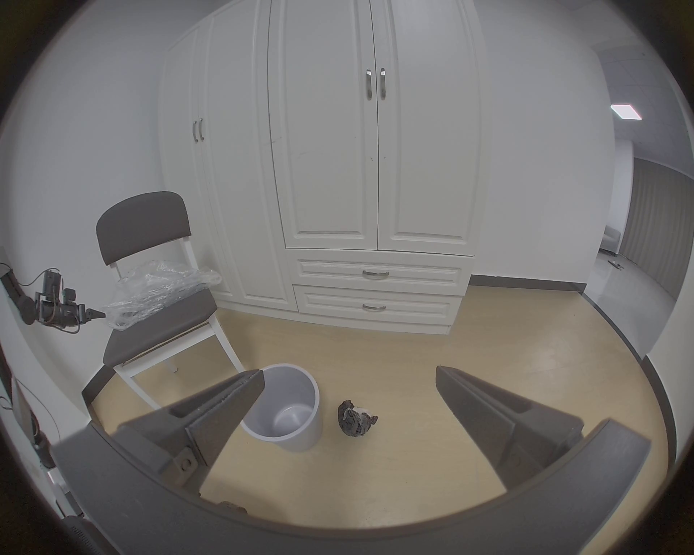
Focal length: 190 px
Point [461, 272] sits 696 mm from the camera.
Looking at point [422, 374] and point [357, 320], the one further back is point [357, 320].
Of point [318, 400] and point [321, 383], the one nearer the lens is point [318, 400].
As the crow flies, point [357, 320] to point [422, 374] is 405 mm.
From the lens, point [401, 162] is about 561 mm away.
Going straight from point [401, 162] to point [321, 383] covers 882 mm.
